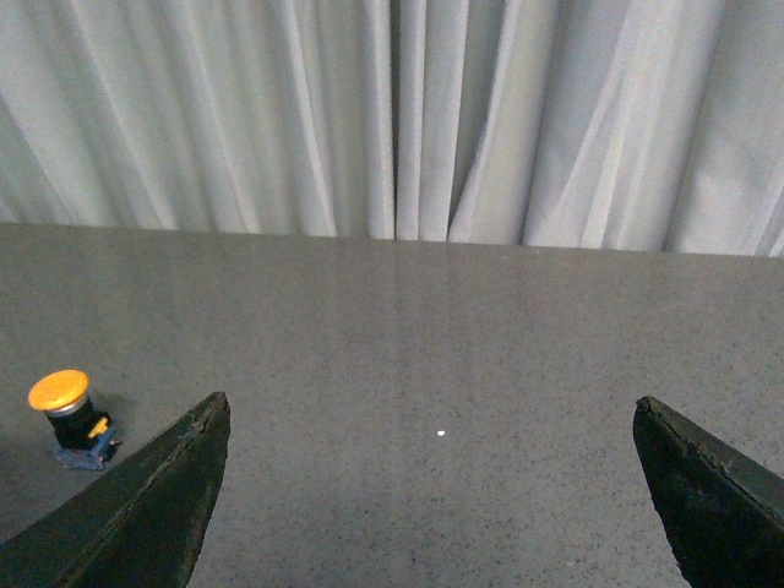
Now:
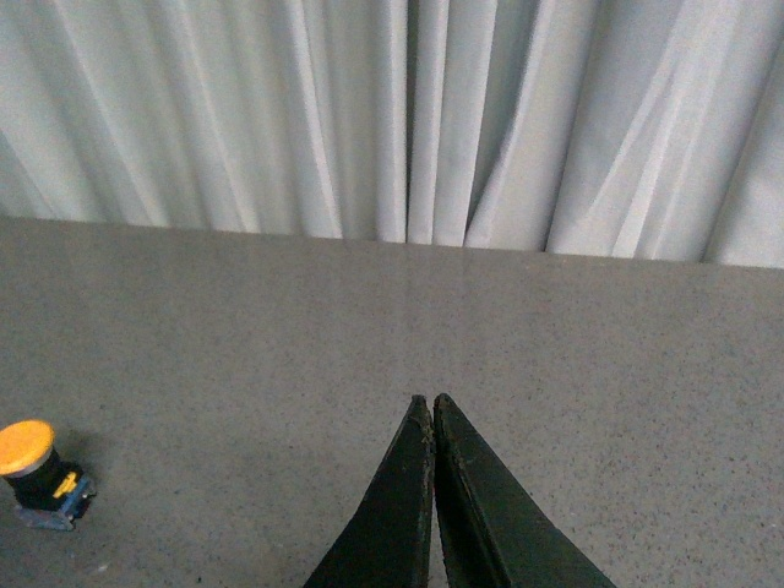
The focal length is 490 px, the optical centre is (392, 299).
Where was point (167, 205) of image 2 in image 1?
[176, 210]
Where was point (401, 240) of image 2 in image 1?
[390, 237]
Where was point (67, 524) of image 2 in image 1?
[99, 464]
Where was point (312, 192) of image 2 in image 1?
[309, 194]
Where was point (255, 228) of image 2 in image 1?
[257, 229]
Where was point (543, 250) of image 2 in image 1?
[518, 243]
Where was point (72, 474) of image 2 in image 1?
[104, 419]
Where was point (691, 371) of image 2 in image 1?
[645, 339]
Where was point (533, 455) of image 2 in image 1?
[501, 406]
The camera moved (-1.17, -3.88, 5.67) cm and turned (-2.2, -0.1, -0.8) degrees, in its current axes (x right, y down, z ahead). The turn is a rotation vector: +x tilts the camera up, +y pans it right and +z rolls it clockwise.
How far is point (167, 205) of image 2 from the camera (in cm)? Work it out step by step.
Same point in image 1: (176, 210)
Lens distortion: small
Without the rotation = (176, 210) rotated by (2.2, 0.1, 0.8) degrees = (177, 187)
Shift in y = 187 - 205 = -18 px
Pixels from centre = 187 - 299 = -112 px
Depth = (focal length · move down - pixels from centre · move ahead) / shift = (490 · (-3.88) - (-112) · 5.67) / (-18) = (-1901.2 - (-635.04)) / (-18) = -1266.16 / (-18) = 70.3 cm
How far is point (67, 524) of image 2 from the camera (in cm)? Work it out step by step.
Same point in image 1: (99, 464)
Lens distortion: small
Without the rotation = (99, 464) rotated by (2.2, 0.1, 0.8) degrees = (102, 439)
Shift in y = 439 - 524 = -85 px
Pixels from centre = 439 - 299 = 140 px
Depth = (focal length · move down - pixels from centre · move ahead) / shift = (490 · (-3.88) - 140 · 5.67) / (-85) = (-1901.2 - 793.8) / (-85) = -2695 / (-85) = 31.7 cm
